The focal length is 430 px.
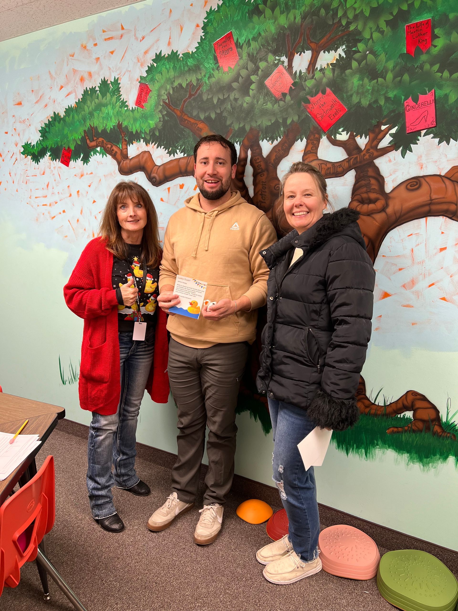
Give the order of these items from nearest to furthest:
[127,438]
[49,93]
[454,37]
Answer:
[454,37] < [127,438] < [49,93]

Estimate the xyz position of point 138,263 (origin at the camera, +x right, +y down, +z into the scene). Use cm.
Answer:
(-49, -23, 232)

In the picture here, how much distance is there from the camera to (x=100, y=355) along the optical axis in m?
2.20

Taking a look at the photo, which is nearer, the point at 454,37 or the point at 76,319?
the point at 454,37

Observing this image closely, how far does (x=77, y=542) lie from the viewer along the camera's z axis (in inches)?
83.4

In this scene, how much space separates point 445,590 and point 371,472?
531 mm

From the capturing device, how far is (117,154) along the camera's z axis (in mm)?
2836

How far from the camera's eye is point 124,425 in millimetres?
2494

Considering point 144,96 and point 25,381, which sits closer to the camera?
point 144,96

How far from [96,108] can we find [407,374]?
8.37 ft

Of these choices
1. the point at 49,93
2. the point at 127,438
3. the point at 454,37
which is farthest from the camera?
the point at 49,93

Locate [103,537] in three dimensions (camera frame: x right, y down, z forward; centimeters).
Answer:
(-64, 117, 216)

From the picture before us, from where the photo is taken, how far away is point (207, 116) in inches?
95.5

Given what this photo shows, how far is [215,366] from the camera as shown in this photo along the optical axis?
2.13 m

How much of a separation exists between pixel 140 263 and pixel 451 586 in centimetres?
206

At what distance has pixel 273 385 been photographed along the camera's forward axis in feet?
5.88

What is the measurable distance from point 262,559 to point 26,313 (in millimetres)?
2637

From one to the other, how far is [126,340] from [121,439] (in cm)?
63

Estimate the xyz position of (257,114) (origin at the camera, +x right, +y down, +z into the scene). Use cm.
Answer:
(15, -101, 225)

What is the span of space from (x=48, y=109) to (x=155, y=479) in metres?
2.72

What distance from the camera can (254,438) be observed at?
247 cm

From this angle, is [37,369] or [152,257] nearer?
[152,257]

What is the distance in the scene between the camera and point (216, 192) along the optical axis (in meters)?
2.12
